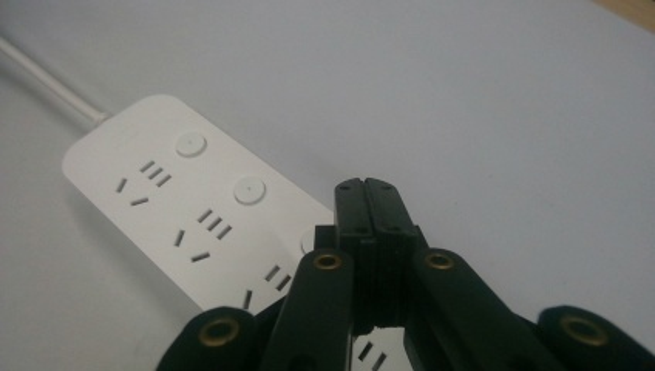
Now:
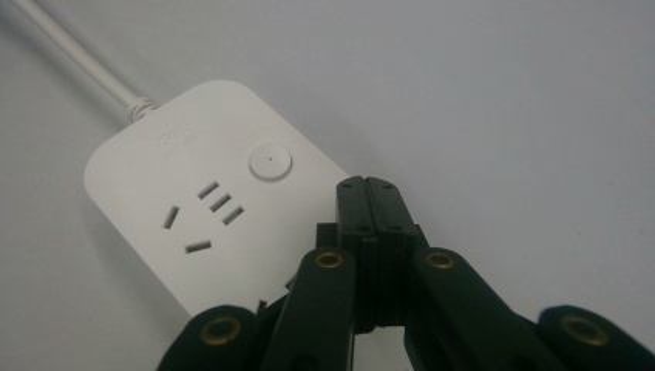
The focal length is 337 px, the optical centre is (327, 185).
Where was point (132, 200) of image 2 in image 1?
[95, 177]
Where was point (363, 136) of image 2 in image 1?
[276, 128]
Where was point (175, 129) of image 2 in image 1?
[125, 129]
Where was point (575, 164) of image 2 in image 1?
[442, 133]
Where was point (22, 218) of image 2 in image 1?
[22, 206]
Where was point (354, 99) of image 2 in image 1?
[270, 102]
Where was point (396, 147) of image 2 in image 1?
[301, 133]
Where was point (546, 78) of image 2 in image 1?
[424, 71]
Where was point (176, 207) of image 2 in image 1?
[125, 179]
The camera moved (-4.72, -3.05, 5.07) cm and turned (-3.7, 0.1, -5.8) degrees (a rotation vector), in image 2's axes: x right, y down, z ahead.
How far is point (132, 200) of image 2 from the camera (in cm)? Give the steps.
In image 1: (95, 177)
Lens distortion: small
Corrected for the turn = (95, 177) rotated by (3.7, -0.1, 5.8) degrees = (96, 132)
Parallax in y = 132 − 200 = -68 px
Pixels from centre = 132 − 185 = -53 px
Depth = (focal length × move down − pixels from centre × move ahead) / parallax = (337 × (-3.05) − (-53) × 5.07) / (-68) = (-1027.85 − (-268.71)) / (-68) = -759.14 / (-68) = 11.2 cm
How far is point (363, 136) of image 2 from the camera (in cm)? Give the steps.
In image 1: (276, 128)
Lens distortion: small
Corrected for the turn = (276, 128) rotated by (3.7, -0.1, 5.8) degrees = (282, 100)
Parallax in x = 282 − 363 = -81 px
Pixels from centre = 282 − 327 = -45 px
Depth = (focal length × move right − pixels from centre × move ahead) / parallax = (337 × (-4.72) − (-45) × 5.07) / (-81) = (-1590.64 − (-228.15)) / (-81) = -1362.49 / (-81) = 16.8 cm
